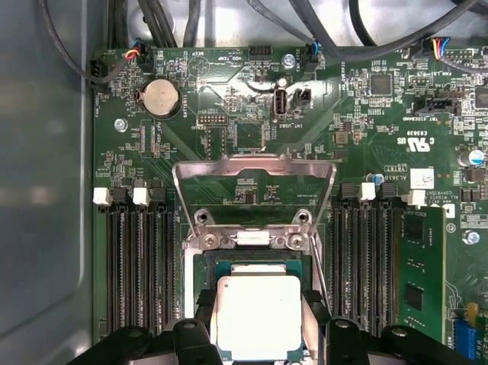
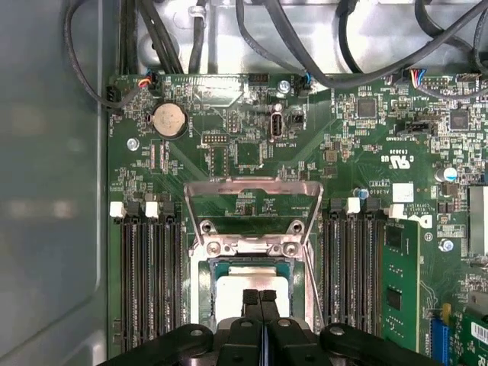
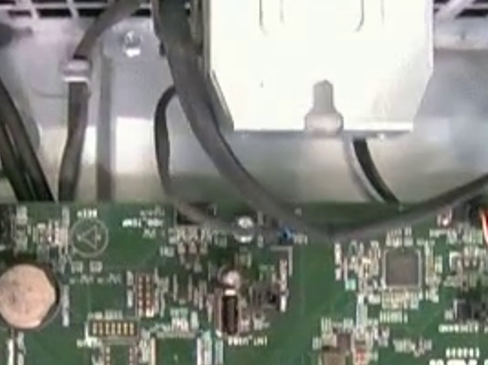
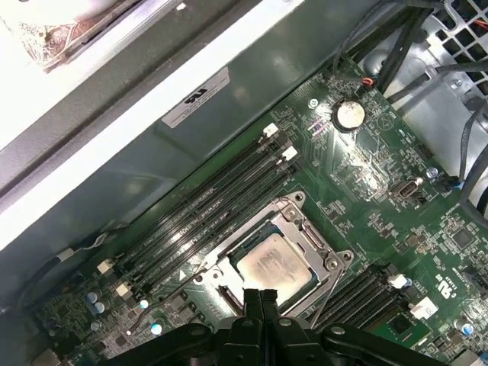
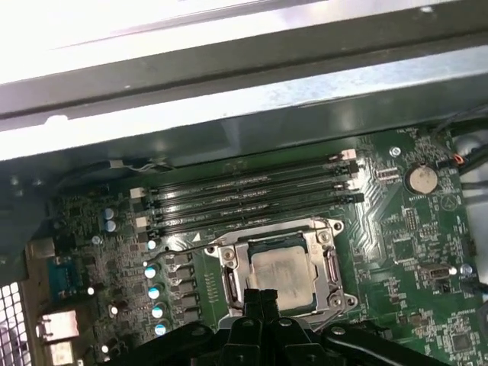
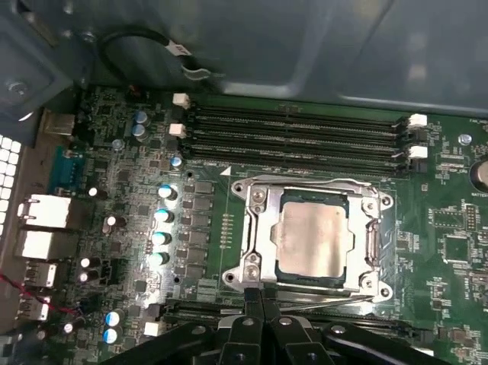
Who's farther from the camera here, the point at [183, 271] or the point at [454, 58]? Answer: the point at [183, 271]
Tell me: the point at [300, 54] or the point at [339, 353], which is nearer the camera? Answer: the point at [339, 353]
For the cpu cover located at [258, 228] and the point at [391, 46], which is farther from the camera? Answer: the cpu cover located at [258, 228]
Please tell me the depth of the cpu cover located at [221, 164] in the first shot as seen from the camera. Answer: 6.6 inches
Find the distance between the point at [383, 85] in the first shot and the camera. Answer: 6.6 inches
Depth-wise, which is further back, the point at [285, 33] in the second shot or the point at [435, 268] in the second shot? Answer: the point at [435, 268] in the second shot
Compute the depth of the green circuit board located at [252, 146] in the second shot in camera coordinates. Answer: 7.4 inches
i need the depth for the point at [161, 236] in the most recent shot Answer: 7.1 inches
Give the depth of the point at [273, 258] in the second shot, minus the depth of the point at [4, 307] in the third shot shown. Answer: -1.5 inches
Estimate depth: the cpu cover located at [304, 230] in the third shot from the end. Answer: 8.5 inches
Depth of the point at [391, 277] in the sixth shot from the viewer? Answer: 7.2 inches
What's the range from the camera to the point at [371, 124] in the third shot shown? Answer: 6.4 inches
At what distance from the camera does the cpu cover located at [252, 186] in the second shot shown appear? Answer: 7.3 inches
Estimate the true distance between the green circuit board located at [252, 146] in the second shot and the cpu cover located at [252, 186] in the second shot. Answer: 1.0 inches
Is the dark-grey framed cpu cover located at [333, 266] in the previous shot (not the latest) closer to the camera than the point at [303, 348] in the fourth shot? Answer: no
